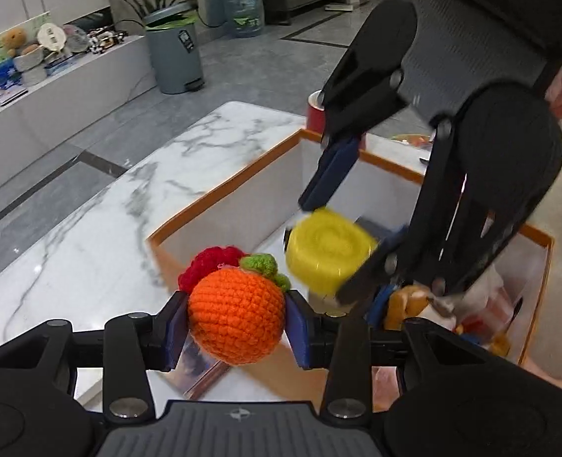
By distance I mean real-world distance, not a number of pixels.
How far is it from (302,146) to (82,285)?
0.31 m

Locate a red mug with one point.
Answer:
(315,112)

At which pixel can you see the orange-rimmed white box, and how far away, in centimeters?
(218,197), 34.2 centimeters

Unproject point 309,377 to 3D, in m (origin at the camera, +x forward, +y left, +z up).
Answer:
(0.235, -0.021, -0.100)

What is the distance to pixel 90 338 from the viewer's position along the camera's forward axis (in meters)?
0.09

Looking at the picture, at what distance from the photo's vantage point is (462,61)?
10.5 cm

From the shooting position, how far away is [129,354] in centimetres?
7.8

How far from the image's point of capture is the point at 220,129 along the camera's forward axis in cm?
63.4

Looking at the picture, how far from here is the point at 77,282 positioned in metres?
0.40

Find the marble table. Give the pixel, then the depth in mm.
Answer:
(64, 257), 430 mm

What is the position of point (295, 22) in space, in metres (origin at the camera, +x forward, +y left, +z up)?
(2.445, -0.135, 1.527)

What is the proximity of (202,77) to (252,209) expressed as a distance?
1536 mm

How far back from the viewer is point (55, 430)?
4.6 cm

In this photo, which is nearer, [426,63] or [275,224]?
[426,63]

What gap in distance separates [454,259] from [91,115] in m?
1.79

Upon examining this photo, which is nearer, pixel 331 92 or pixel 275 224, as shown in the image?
pixel 331 92

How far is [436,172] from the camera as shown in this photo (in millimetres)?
117

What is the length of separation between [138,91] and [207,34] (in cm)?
83.4

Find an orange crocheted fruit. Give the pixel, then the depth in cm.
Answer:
(235, 315), 12.1 cm

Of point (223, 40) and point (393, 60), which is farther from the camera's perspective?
point (223, 40)

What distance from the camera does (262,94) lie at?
1.59m
